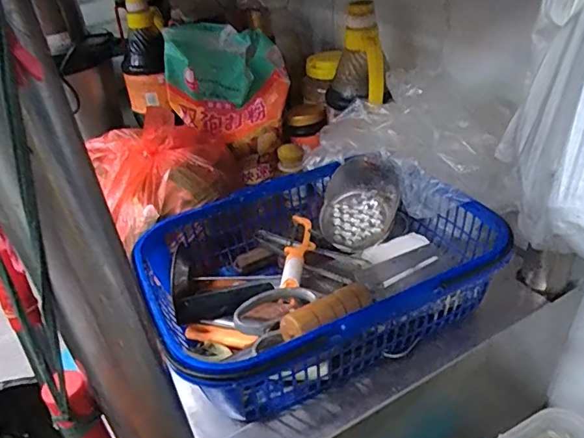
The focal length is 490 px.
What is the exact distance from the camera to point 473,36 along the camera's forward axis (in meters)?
0.630

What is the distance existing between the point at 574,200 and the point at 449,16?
382 mm

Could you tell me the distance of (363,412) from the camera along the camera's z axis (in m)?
0.436

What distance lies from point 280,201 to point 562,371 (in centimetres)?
43.5

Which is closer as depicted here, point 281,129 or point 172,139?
point 172,139

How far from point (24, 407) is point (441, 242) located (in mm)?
828

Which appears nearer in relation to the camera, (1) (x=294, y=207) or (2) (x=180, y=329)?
(2) (x=180, y=329)

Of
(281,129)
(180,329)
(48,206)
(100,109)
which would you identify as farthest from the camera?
(100,109)

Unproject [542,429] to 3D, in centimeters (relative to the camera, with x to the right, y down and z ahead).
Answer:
(28.7, 24.1, 56.0)

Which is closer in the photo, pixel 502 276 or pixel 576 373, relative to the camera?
pixel 502 276

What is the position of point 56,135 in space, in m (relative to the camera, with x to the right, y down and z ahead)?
(-0.101, -0.036, 0.210)

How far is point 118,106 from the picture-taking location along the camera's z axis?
1.124 meters

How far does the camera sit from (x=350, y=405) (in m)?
0.442

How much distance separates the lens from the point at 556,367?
25.46 inches

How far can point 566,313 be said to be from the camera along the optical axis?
0.567m

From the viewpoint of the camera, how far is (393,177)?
1.974 feet

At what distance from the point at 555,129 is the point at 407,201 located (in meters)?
0.234

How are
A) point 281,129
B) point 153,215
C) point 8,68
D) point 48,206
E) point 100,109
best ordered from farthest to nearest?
point 100,109 > point 281,129 > point 153,215 > point 48,206 > point 8,68

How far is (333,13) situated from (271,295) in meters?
0.542

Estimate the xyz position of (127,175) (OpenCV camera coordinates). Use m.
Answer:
(-0.209, -0.055, 0.621)

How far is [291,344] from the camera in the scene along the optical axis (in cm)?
38.7

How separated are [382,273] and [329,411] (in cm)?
14.9

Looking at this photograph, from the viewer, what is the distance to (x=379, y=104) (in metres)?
0.640
